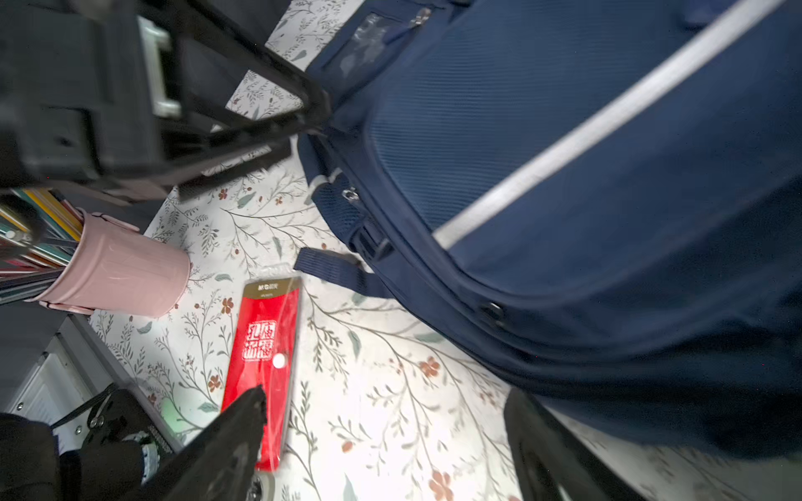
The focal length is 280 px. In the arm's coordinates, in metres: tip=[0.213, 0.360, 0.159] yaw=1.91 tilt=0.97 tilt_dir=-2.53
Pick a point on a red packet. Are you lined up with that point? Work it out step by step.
Red packet: at (264, 347)
Where the gripper would land if lowered vertically: (453, 394)
Gap right in the picture: about -0.181 m
Gap up in the picture: about 0.040 m
Picture right, in the arm's axes = (cos(yaw), sin(yaw)) = (cos(1.91), sin(1.91)) = (-0.333, 0.943)
Picture up, in the arm's axes = (-sin(yaw), cos(yaw)) = (-0.943, -0.333)
Move = gap right * picture right + gap up * picture up = -0.181 * (-0.333, 0.943) + 0.040 * (-0.943, -0.333) = (0.023, -0.184) m
Target = tip + move = (0.213, 0.360) + (0.023, -0.184) = (0.236, 0.176) m
Distance to move = sqrt(0.023^2 + (-0.184)^2) = 0.185 m
Lined up (within 0.02 m)? 0.185 >= 0.02, so no
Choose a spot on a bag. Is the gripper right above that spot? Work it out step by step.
Bag: at (564, 173)
Where the gripper would land if lowered vertically: (453, 394)
Gap right in the picture: about 0.078 m
Gap up in the picture: about 0.087 m
Picture right, in the arm's axes = (cos(yaw), sin(yaw)) = (cos(1.91), sin(1.91)) = (-0.333, 0.943)
Picture up, in the arm's axes = (-sin(yaw), cos(yaw)) = (-0.943, -0.333)
Move = gap right * picture right + gap up * picture up = 0.078 * (-0.333, 0.943) + 0.087 * (-0.943, -0.333) = (-0.108, 0.045) m
Target = tip + move = (0.213, 0.360) + (-0.108, 0.045) = (0.105, 0.405) m
Distance to move = sqrt((-0.108)^2 + 0.045^2) = 0.117 m
Lined up (within 0.02 m)? 0.117 >= 0.02, so no
